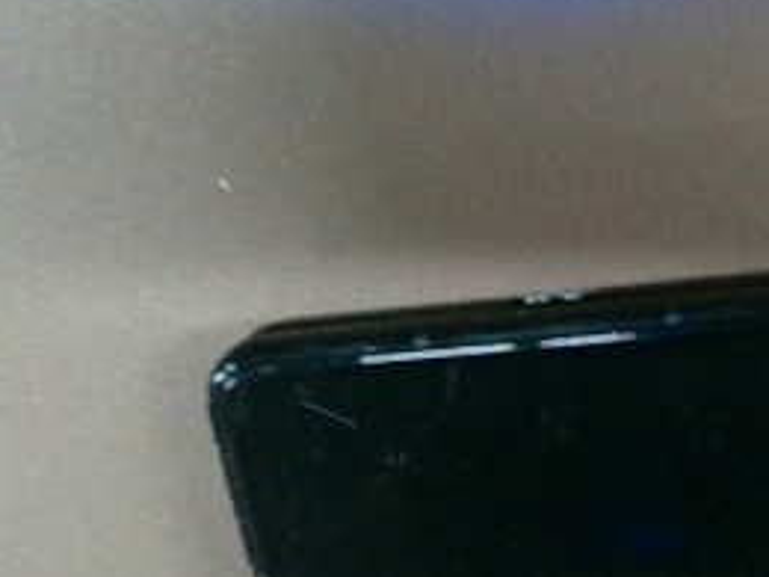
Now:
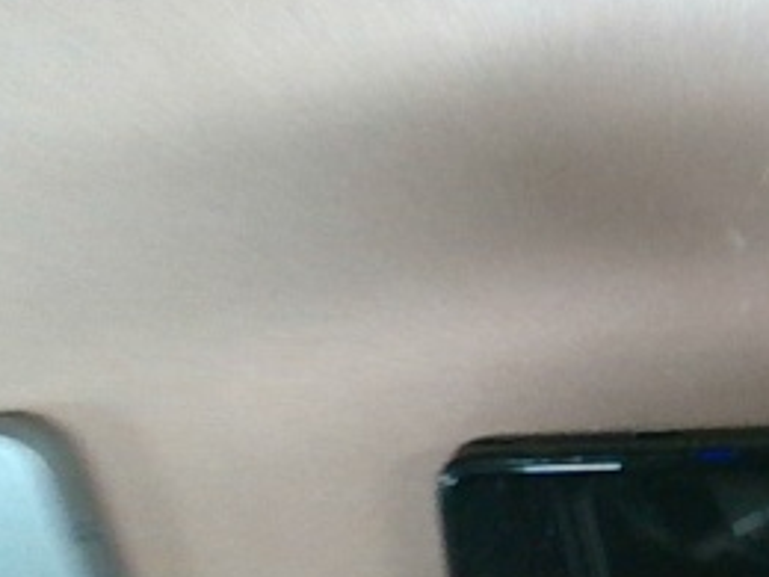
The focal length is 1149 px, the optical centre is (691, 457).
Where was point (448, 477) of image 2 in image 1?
moved
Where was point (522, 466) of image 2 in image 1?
moved
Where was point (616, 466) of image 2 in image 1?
moved
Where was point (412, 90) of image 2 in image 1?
out of view
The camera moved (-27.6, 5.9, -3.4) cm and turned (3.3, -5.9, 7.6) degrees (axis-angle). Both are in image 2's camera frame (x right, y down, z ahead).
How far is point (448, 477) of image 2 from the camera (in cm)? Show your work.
Match in image 1: it moved, so can't triangulate
Estimated depth ≈ 17.8 cm
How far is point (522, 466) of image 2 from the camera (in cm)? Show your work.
Match in image 1: it moved, so can't triangulate
Estimated depth ≈ 17.8 cm
